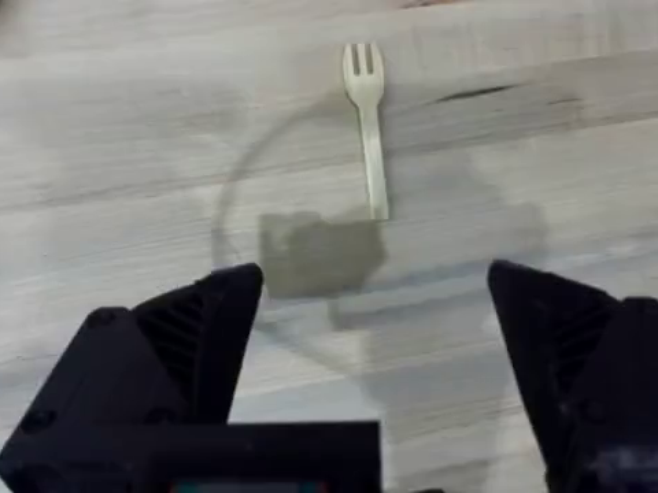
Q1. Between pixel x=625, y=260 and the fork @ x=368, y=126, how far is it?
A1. Roughly 20.7 cm in a straight line.

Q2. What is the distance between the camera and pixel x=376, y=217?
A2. Pixel x=376, y=217 sits about 32.8 cm away.

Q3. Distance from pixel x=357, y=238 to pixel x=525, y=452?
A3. 20.5 cm or so.

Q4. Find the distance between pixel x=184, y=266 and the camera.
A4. Its depth is about 33.3 cm.

